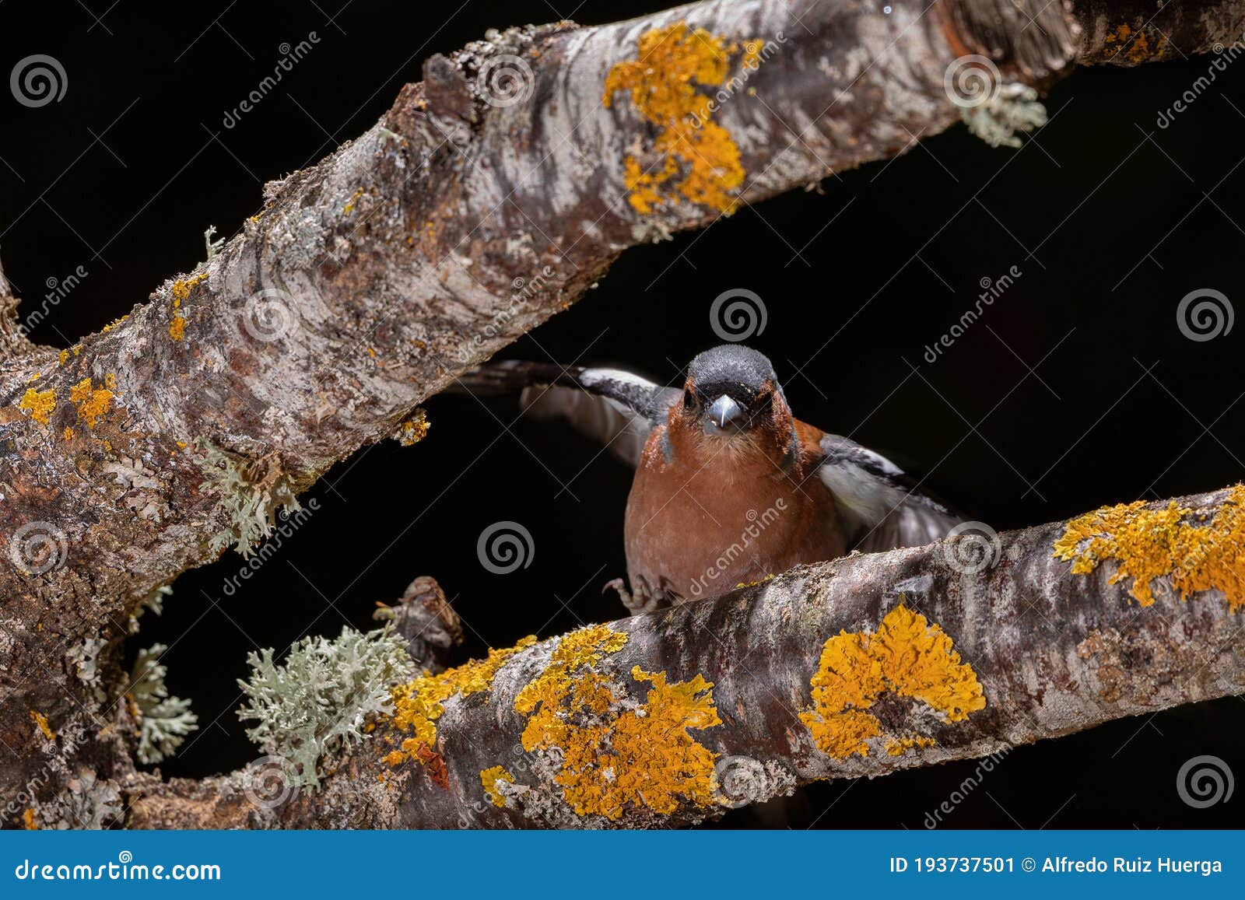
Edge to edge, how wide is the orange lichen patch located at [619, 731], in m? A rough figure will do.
Close to 0.05 meters.

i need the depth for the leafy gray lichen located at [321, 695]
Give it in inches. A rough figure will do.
Approximately 14 inches.

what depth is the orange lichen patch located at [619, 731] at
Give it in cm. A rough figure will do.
Depth: 31 centimeters.

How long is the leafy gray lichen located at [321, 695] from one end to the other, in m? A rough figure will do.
around 0.05 meters

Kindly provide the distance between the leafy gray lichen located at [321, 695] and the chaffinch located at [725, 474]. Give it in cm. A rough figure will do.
I'd say 12 centimeters.

